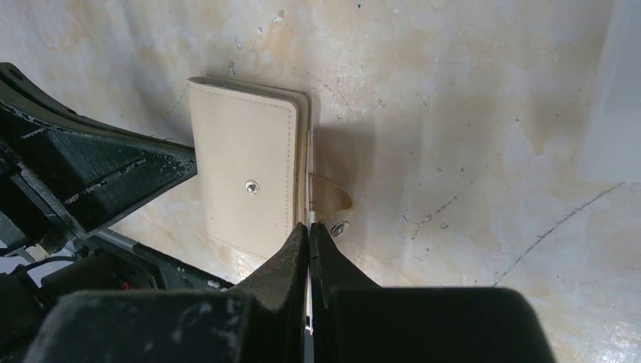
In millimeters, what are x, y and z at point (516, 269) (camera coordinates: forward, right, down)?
(137, 83, 36)

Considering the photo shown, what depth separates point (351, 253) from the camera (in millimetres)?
185

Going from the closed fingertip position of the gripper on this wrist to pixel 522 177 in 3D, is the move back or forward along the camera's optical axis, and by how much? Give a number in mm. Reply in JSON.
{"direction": "back", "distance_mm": 26}

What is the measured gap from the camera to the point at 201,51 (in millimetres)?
190

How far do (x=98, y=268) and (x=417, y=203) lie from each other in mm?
368

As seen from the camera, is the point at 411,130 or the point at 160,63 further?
the point at 160,63

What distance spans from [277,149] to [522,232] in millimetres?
115

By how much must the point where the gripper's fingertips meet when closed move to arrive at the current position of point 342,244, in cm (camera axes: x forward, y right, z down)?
(3.6, 1.6, 1.4)

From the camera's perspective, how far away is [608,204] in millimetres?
112

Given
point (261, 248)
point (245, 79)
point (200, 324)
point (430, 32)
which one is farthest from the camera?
point (261, 248)

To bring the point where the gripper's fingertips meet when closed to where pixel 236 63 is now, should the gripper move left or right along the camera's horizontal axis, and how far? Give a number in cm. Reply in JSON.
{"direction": "left", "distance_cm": 4.2}

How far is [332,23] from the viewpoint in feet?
0.46

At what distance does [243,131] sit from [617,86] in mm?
152

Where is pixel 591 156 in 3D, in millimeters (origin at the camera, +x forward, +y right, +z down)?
(109, 92, -9)

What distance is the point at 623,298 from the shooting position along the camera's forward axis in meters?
0.12

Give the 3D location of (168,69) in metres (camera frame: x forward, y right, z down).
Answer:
(0.212, -0.100, -0.075)

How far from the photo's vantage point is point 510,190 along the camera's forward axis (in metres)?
0.13

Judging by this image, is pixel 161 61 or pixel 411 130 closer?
pixel 411 130

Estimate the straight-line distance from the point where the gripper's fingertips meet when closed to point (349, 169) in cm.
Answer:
3.7

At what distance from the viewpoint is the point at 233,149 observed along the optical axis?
18.2 centimetres

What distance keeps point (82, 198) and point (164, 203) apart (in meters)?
0.10

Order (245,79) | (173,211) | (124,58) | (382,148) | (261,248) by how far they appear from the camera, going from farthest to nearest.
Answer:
(173,211), (124,58), (261,248), (245,79), (382,148)

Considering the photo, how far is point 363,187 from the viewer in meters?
0.16

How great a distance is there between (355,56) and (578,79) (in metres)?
0.08

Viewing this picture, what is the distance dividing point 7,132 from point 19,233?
0.168ft

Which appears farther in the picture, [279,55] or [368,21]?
[279,55]

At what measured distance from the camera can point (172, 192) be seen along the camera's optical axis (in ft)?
0.88
